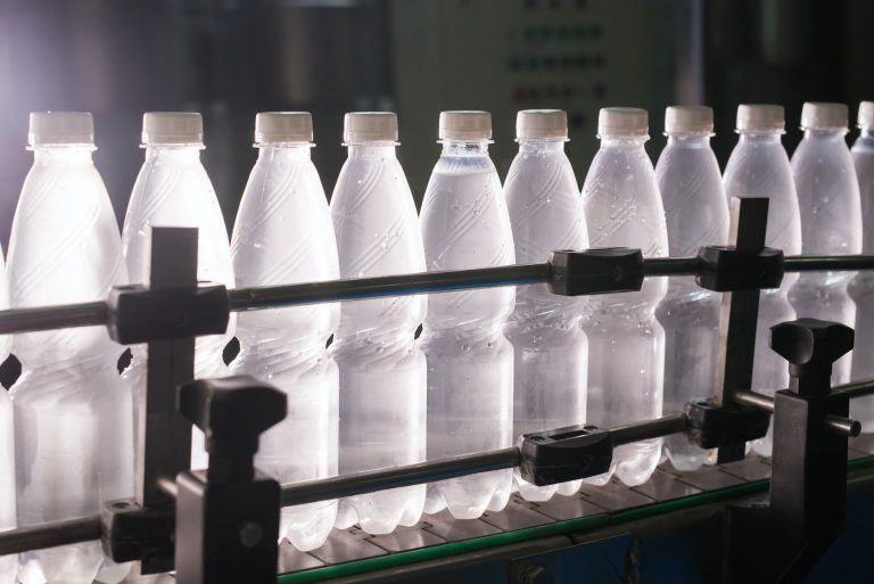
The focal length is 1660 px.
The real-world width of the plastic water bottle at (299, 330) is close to 5.3 cm.
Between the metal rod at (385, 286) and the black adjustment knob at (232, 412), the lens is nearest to the black adjustment knob.
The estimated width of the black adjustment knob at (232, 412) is 4.5 cm.
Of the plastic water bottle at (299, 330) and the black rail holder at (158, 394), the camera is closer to the black rail holder.
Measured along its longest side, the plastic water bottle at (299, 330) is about 23.1 cm.
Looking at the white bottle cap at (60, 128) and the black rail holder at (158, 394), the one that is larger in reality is the black rail holder.
